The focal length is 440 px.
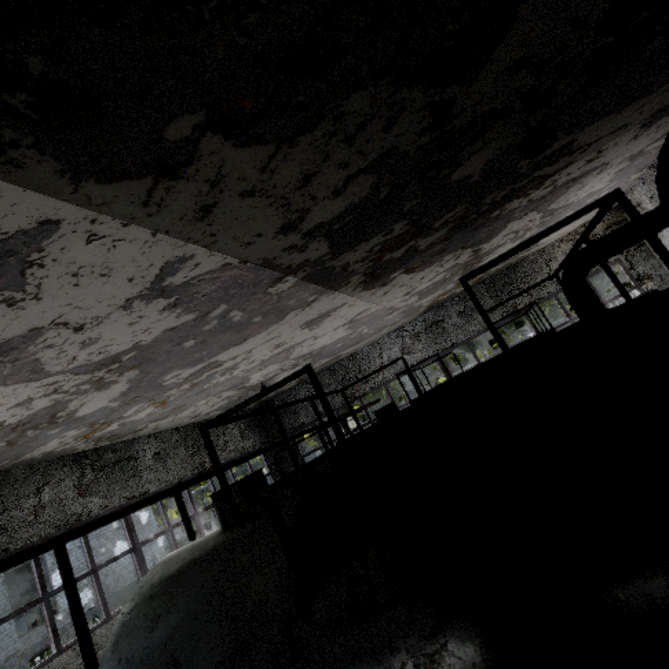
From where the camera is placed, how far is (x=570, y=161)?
359 inches

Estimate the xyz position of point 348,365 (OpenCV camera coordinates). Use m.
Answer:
(0.65, 1.33, 20.61)

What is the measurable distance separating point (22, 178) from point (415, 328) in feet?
56.9

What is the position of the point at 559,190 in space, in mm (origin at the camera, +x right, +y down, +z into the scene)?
(5702, -3686, 10866)

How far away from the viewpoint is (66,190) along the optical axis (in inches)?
142

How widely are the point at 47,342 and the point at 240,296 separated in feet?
9.43

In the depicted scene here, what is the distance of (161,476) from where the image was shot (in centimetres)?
1515

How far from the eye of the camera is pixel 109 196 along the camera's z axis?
3902 millimetres

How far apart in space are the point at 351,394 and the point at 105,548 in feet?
98.4

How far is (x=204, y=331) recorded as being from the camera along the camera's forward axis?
8.41m

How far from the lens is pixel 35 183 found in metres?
3.40

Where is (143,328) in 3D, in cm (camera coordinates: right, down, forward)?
(-302, -13, 700)

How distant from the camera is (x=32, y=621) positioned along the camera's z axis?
3509cm

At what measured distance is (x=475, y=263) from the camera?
47.5ft

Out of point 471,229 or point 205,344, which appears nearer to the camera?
point 205,344

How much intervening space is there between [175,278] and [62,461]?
9.37 m

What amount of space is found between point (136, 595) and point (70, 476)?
8.61 meters

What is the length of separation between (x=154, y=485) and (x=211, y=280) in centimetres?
1076

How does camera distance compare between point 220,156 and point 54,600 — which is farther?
point 54,600

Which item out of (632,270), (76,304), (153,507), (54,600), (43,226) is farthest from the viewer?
(153,507)

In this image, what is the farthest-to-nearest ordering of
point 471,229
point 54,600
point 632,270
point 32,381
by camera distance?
point 54,600
point 632,270
point 471,229
point 32,381

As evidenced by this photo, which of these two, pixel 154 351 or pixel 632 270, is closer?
pixel 154 351

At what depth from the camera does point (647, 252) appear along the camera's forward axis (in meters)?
16.5
